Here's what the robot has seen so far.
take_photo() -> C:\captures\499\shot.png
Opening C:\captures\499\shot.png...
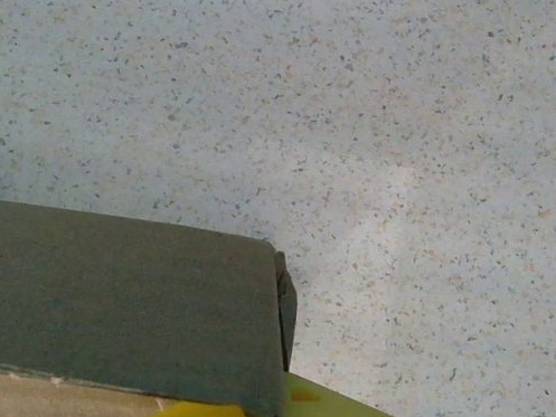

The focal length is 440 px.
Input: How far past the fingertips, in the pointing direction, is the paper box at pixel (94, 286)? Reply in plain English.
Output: To be level with the paper box at pixel (94, 286), the gripper must still advance 2.2 centimeters.
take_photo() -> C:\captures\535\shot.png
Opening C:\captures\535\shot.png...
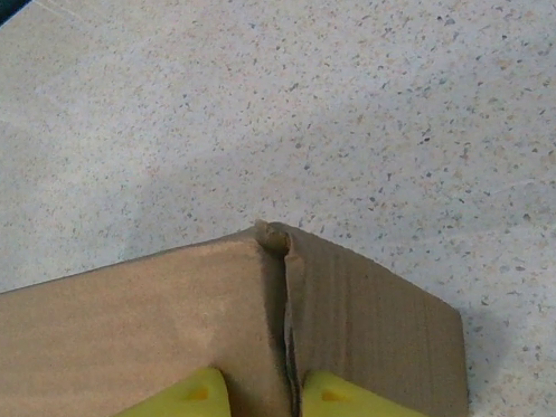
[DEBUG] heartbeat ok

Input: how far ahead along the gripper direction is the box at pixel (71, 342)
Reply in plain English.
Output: Looking down the gripper's axis, the fingertips are behind the box at pixel (71, 342) by 2.9 centimeters.
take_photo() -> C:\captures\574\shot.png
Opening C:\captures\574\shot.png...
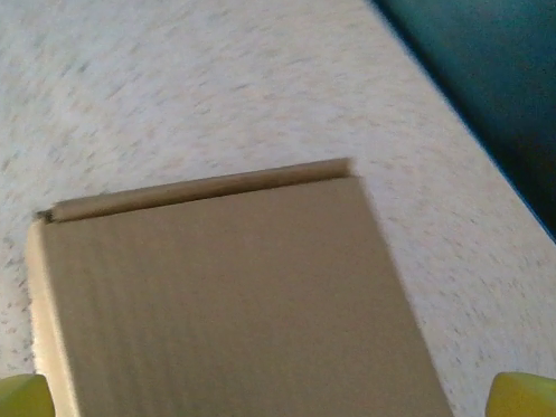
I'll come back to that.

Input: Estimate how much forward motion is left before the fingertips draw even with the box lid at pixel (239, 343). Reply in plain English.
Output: The approach depth from the fingertips to the box lid at pixel (239, 343) is about 7.4 centimeters.
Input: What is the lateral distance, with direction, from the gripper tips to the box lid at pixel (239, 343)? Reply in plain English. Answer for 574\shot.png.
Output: Laterally, the box lid at pixel (239, 343) lies away from the gripper tips by 1.1 centimeters left.
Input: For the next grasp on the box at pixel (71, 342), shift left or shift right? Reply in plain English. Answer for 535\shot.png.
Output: In the photo, the box at pixel (71, 342) is found to the left of the gripper.
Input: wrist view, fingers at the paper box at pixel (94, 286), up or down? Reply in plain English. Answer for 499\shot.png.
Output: In the gripper's camera frame, the direction toward the paper box at pixel (94, 286) is up.
